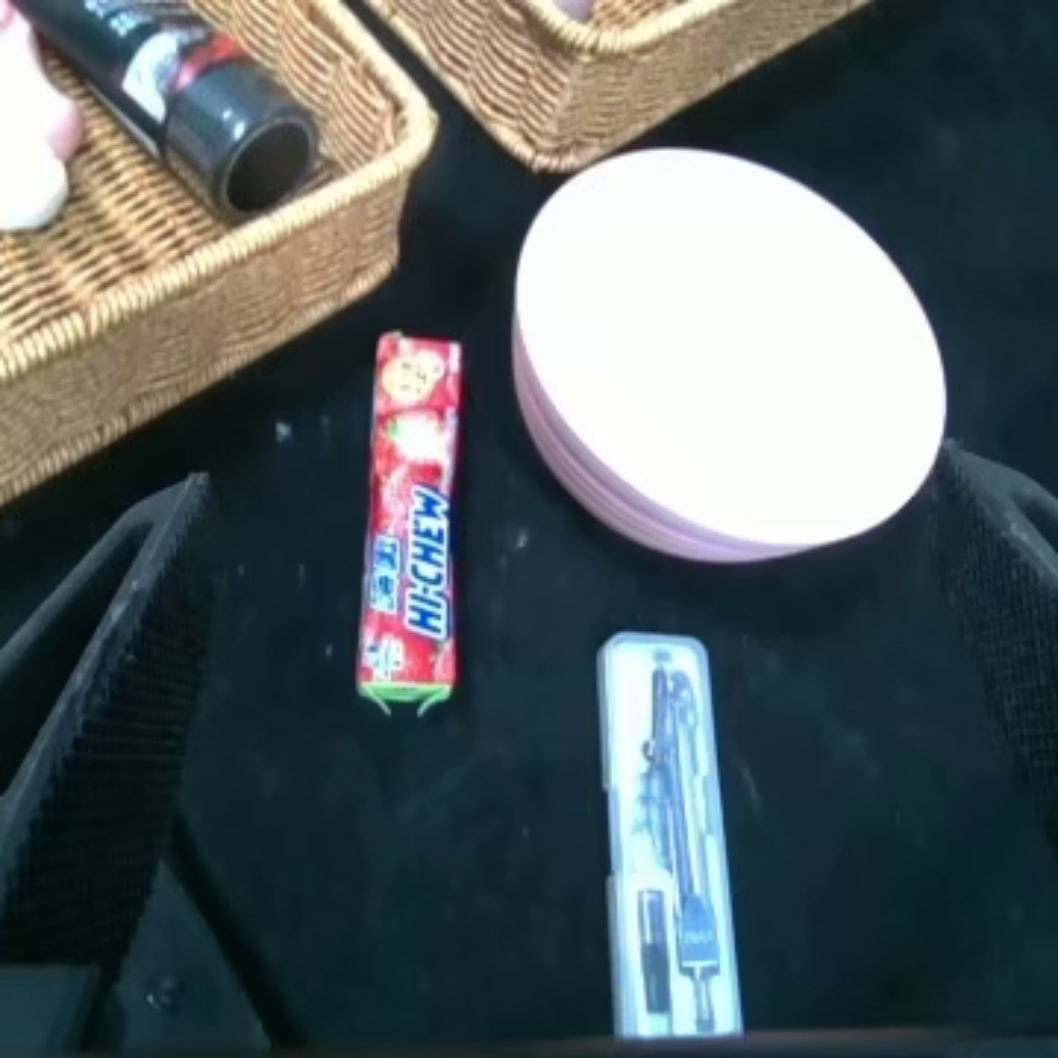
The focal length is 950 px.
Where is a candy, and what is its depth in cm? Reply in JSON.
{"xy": [407, 515], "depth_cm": 30.3}
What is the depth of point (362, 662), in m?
0.283
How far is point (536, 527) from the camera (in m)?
0.335
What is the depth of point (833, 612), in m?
0.351
